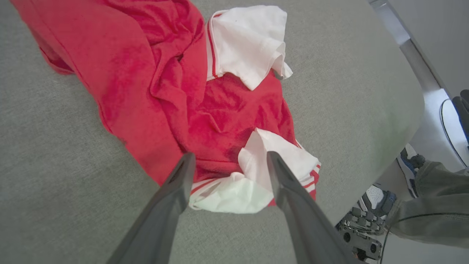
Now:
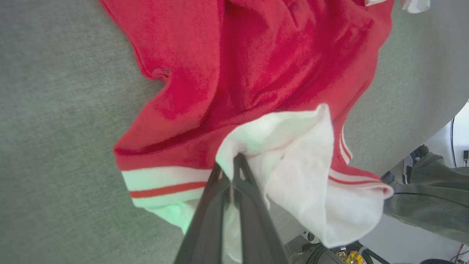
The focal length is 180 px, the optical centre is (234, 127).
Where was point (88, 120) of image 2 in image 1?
[42, 240]
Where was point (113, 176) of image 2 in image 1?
out of view
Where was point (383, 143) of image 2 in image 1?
[326, 187]
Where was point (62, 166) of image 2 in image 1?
out of view
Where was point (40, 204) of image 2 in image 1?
out of view
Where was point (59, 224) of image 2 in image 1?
out of view
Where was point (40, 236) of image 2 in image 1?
out of view
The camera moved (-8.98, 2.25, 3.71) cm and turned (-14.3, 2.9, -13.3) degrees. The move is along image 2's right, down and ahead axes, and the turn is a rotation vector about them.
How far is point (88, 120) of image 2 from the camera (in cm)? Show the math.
Match in image 1: (42, 240)
Lens distortion: too large to triangulate
Estimated depth ≈ 10.1 cm
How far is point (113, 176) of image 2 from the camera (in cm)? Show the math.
Match in image 1: out of view, so can't triangulate
Estimated depth ≈ 10.9 cm
